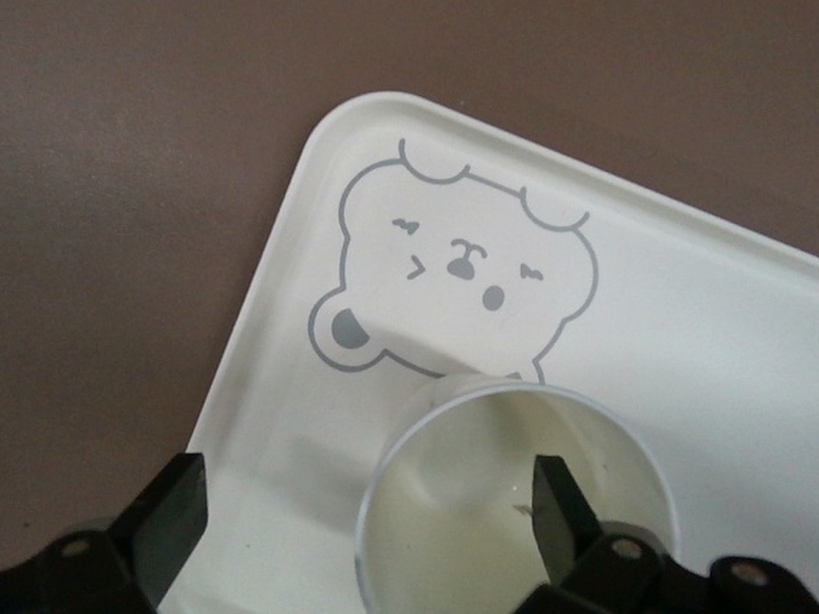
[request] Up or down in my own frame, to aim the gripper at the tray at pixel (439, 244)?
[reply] up
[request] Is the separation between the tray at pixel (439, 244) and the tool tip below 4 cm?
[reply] no
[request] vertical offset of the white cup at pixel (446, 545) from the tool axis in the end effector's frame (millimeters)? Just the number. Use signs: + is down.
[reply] 33
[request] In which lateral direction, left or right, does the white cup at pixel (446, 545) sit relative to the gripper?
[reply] right
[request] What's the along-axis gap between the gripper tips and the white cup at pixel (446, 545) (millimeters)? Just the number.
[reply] 23
